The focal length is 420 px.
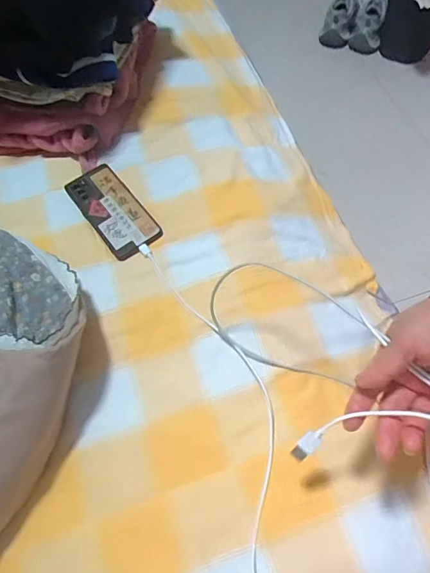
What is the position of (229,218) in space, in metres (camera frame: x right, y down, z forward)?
(0.020, -0.094, 0.573)

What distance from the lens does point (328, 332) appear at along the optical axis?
506 mm

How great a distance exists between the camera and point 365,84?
1487 millimetres

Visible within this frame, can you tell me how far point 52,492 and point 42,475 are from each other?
0.02 metres

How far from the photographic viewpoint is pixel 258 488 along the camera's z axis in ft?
1.35

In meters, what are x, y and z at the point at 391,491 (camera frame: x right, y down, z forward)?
(0.177, 0.206, 0.417)

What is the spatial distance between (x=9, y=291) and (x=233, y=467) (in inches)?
13.04

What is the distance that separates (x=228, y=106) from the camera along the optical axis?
0.71 m

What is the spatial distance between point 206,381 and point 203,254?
17.2 centimetres

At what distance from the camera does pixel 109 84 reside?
0.58m

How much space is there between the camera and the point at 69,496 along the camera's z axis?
0.42m

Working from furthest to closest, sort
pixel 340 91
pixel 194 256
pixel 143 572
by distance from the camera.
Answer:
pixel 340 91 → pixel 194 256 → pixel 143 572

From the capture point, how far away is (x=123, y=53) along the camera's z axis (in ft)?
1.90

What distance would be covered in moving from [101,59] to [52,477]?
507mm

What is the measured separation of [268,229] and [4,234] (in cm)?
35.7

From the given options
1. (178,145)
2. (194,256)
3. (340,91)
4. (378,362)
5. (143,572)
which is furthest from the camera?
(340,91)

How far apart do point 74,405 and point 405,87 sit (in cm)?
157.6

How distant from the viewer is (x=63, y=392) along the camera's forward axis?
40.7cm

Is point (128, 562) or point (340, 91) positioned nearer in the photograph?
point (128, 562)

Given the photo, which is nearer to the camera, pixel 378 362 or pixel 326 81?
pixel 378 362

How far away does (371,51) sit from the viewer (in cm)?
152.0

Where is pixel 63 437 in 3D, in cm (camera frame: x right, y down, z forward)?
(-16.2, 16.1, 44.4)

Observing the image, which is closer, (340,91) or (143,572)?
(143,572)
